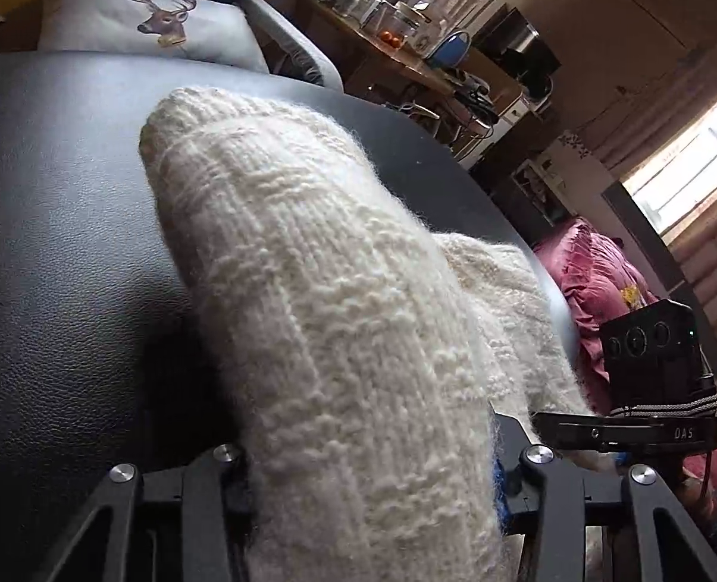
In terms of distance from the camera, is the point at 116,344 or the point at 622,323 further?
the point at 622,323

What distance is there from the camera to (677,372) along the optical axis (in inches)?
5.53

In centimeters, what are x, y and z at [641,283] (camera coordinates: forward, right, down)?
(170.2, 167.4, -3.9)

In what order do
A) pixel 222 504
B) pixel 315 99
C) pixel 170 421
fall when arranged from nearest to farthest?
pixel 222 504, pixel 170 421, pixel 315 99

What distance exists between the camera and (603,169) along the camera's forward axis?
2169mm

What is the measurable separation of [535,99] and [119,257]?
2.57 meters

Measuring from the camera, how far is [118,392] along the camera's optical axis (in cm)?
13.4

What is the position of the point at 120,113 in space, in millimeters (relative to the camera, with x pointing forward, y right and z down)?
(222, -193, -139)

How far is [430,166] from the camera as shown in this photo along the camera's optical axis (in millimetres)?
542

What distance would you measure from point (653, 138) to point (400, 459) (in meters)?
3.03

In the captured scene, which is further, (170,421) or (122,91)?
(122,91)

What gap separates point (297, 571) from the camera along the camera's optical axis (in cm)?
6.6

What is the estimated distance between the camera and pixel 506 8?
1588 millimetres

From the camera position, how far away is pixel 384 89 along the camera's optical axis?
121.9 centimetres

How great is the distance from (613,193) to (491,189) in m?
0.97

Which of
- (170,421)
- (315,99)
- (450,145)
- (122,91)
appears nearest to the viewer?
(170,421)

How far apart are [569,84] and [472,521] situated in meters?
3.08

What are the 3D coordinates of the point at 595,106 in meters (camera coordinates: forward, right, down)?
(2.102, 1.798, -1.419)

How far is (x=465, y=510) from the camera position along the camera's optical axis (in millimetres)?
72

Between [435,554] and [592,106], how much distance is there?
3.08 m

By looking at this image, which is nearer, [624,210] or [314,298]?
[314,298]

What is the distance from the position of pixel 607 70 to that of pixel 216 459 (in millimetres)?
3171

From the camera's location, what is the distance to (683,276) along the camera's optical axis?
6.336 feet
